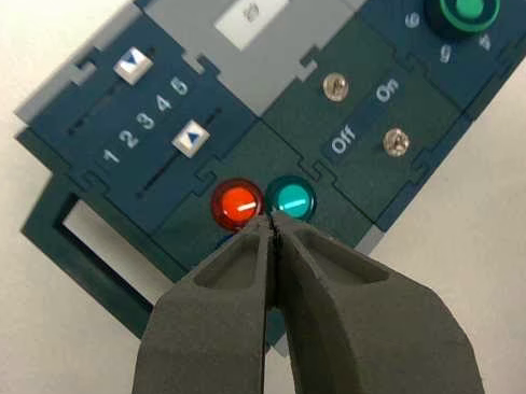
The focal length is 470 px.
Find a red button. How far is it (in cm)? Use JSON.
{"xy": [236, 203], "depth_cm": 27.7}
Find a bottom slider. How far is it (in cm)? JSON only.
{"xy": [192, 137], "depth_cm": 28.3}
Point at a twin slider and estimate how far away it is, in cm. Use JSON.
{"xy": [132, 66], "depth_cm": 27.3}
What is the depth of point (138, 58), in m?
0.274
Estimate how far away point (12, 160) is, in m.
0.357
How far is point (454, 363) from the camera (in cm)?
6.9
